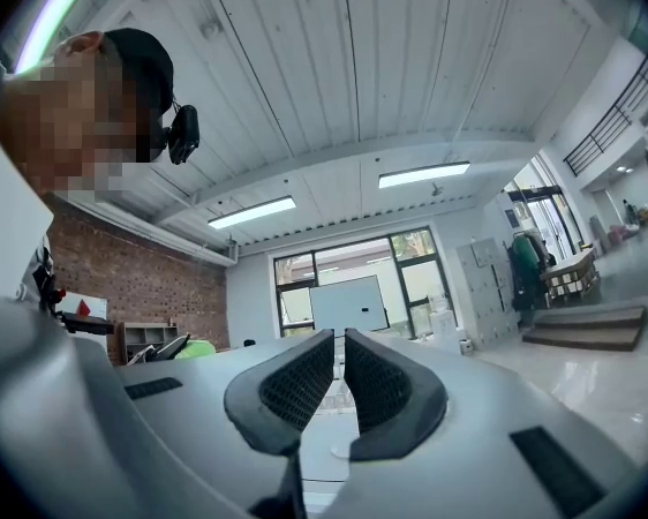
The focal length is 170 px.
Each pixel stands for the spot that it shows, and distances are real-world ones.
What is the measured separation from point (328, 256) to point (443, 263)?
7.851 feet

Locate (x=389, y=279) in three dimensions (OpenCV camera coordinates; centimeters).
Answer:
(129.0, 41.5, 332.7)

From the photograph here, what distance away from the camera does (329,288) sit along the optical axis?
2.911 m

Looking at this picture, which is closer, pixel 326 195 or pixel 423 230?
pixel 326 195

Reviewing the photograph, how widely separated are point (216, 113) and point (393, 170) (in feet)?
6.882

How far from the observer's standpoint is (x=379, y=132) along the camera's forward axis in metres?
1.452

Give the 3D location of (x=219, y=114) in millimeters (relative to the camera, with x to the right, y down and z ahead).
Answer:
(-896, -1176, 1061)

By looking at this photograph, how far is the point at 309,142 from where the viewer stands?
4.974 feet

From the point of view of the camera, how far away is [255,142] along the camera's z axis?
1.416 meters

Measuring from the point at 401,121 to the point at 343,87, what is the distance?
711 millimetres

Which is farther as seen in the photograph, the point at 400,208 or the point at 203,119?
the point at 400,208

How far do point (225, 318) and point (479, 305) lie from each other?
189.87 inches

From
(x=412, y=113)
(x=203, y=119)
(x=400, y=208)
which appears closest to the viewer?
(x=203, y=119)

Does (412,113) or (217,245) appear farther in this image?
(217,245)

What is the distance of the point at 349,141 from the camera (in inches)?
60.98

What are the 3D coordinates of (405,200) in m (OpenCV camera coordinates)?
(1.459, -1.059, 2.824)

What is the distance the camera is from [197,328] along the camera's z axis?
8.898 ft

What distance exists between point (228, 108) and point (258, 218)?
186.2cm

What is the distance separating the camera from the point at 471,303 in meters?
2.260

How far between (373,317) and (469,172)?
2861 mm

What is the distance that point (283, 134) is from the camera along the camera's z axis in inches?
54.61

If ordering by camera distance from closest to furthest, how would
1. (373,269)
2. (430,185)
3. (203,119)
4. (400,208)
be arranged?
(203,119)
(430,185)
(400,208)
(373,269)

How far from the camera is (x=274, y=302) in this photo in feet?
11.743
